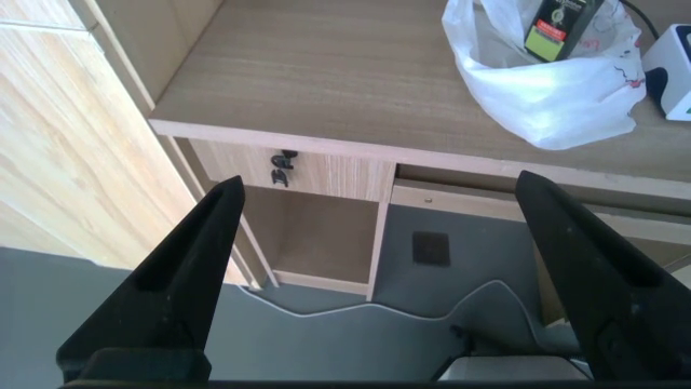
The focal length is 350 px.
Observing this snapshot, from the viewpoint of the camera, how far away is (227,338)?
3.241 feet

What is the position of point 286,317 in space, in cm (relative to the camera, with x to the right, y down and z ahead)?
(-17.7, 31.9, 102.1)

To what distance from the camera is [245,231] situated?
0.756 metres

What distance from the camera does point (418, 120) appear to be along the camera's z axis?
0.449m

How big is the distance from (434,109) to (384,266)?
714 mm

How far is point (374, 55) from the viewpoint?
1.699 ft

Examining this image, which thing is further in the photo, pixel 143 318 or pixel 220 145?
pixel 220 145

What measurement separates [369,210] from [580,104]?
0.703m

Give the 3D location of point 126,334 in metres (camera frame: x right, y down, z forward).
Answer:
(-0.045, 0.026, 0.072)

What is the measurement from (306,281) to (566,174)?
743 millimetres

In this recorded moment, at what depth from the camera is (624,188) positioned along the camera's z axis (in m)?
0.426

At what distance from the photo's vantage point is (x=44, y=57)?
393 mm

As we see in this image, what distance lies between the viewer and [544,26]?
48.5 cm

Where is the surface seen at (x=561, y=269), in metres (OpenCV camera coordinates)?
(0.062, 0.019, 0.104)

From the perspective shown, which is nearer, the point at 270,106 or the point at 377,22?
the point at 270,106

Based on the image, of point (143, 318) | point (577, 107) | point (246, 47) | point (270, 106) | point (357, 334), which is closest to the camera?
point (143, 318)

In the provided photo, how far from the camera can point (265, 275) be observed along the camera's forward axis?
1.010m

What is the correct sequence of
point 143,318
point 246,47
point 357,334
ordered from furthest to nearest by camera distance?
point 357,334 > point 246,47 > point 143,318

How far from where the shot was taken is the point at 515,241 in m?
1.149

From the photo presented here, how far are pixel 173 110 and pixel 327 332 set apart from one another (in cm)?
74.2

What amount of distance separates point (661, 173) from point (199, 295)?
516 millimetres

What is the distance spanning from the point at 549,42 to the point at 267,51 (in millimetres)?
398

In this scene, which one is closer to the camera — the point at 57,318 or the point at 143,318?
the point at 143,318
